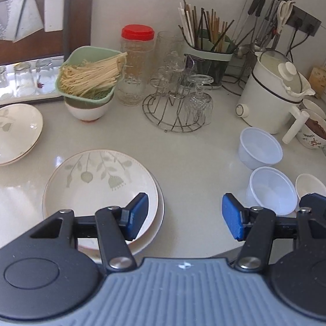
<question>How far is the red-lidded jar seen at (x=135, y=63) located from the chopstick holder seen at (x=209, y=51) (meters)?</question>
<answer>0.23</answer>
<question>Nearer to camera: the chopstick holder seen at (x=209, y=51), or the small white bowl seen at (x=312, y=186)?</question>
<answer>small white bowl</answer>
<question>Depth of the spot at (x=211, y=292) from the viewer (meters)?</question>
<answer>0.05</answer>
